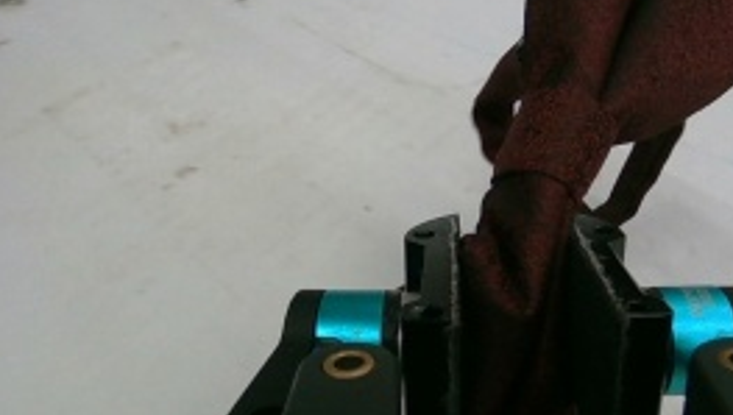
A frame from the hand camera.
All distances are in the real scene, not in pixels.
As the crow flies, pixel column 246, row 321 to pixel column 110, row 9 is 26 cm.
Pixel column 110, row 9 has a depth from the camera of 39 cm.
The distance between the lens and pixel column 246, row 321 is 20 cm.
Pixel column 687, row 380 lies at a distance from pixel column 215, row 327 of about 16 cm.
The actual distance between pixel column 397, row 413 and pixel column 9, row 232 is close to 24 cm.
Along the camera's viewing axis, pixel column 9, row 232 is 26 cm out.
